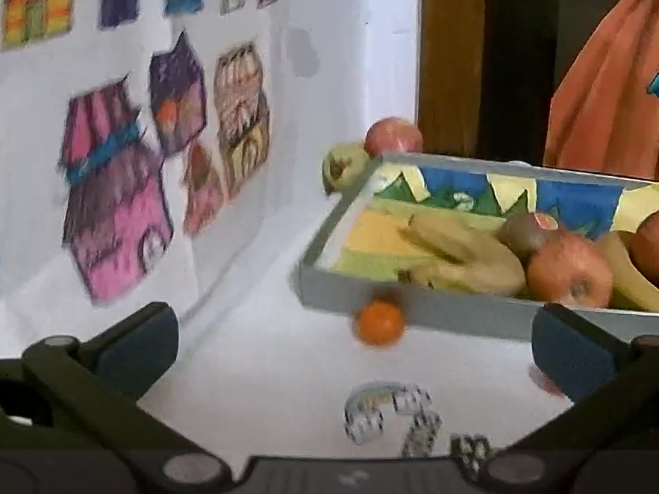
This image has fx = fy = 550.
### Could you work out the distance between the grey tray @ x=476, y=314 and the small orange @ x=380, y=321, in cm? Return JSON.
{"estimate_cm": 6.4}

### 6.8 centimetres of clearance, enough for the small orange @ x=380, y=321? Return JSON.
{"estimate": true}

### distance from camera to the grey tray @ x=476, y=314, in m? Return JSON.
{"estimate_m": 0.355}

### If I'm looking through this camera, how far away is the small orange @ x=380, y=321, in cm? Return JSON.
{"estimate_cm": 35.0}

